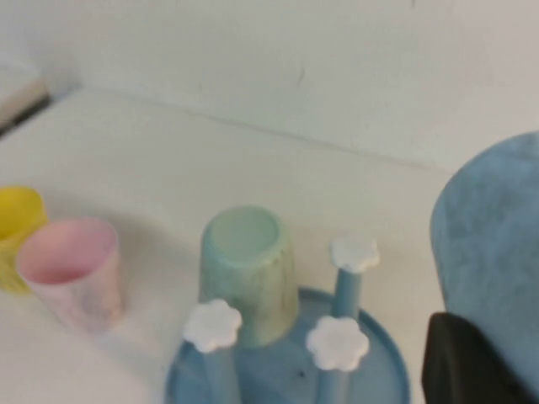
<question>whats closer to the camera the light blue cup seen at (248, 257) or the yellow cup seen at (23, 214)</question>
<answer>the light blue cup</answer>
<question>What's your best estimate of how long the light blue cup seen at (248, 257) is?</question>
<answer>approx. 102 millimetres</answer>
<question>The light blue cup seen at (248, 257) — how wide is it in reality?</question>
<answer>approx. 62 millimetres</answer>
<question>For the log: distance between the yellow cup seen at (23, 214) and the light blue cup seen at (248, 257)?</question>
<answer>approx. 260 millimetres</answer>
